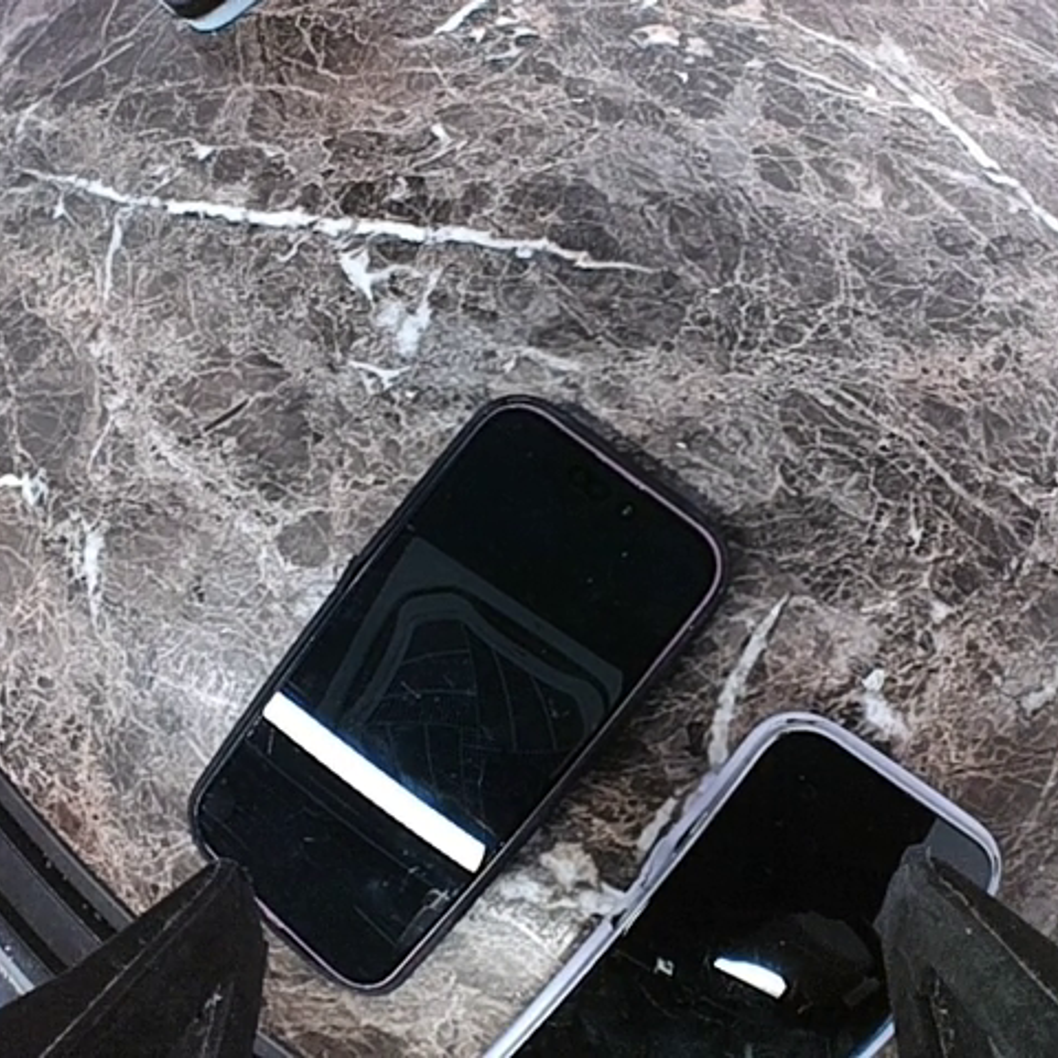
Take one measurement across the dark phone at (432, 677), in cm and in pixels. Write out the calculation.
Real size ≈ 7.3 cm
Edges: (330, 595), (565, 785)
Size in the image = sqrt((565 - 330)^2 + (785 - 595)^2) = 302 px
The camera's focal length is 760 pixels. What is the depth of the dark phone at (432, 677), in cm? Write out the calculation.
Distance = focal length * real size / size in the image = 760 * 7.3 / 302 = 18.4 cm
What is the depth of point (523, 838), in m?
0.165
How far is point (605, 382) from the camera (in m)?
0.196
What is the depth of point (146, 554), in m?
0.202
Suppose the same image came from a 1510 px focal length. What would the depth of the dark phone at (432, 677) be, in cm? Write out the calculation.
Distance = focal length * real size / size in the image = 1510 * 7.3 / 302 = 36.5 cm
